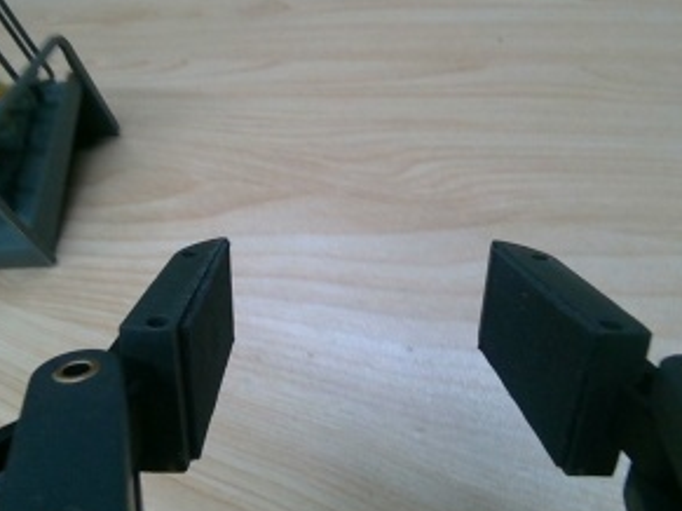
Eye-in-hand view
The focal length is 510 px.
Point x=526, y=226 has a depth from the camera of 191 millimetres.
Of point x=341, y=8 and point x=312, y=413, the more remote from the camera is point x=341, y=8.
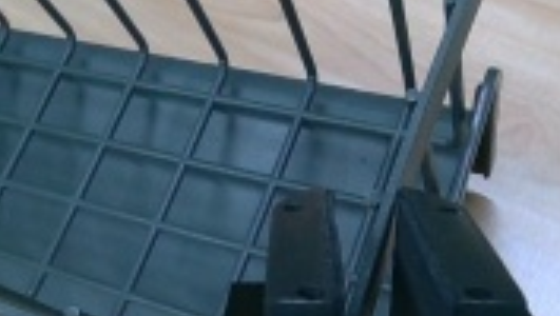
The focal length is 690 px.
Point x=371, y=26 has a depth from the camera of 265 millimetres.
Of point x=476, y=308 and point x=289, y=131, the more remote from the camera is point x=289, y=131.
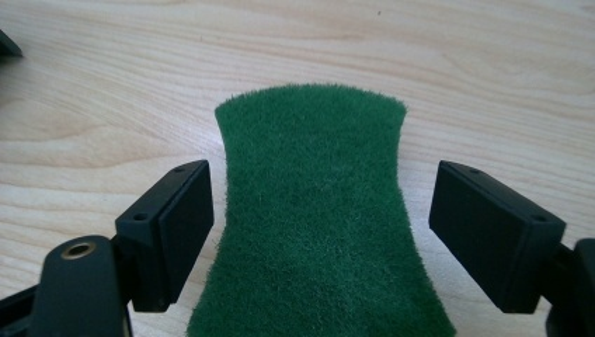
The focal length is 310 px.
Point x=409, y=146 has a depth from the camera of 142 millimetres.
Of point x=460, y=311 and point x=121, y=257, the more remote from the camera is point x=460, y=311.
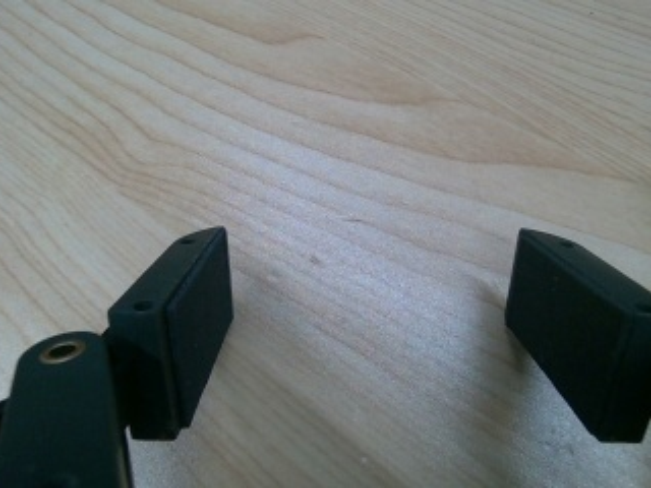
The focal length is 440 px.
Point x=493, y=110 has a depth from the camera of 136 millimetres.
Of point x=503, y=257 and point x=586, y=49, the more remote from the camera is point x=586, y=49.
